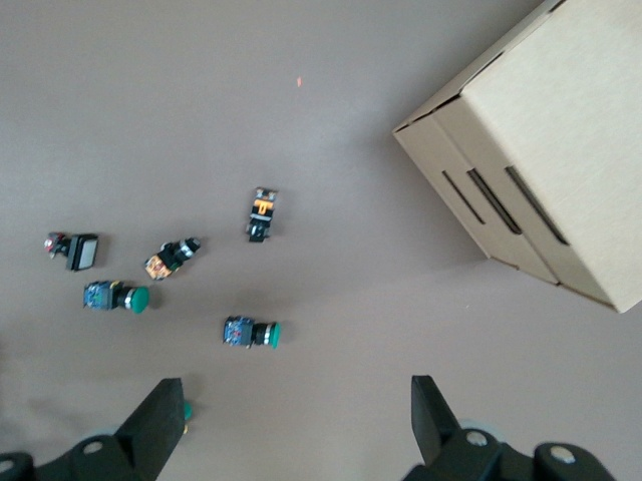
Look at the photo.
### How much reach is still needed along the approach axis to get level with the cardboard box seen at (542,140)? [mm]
161 millimeters

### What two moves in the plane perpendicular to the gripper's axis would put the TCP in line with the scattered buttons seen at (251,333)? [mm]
left 90 millimeters, then down 118 millimeters

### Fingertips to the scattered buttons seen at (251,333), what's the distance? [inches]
16.4 inches

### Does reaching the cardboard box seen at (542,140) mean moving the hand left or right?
right

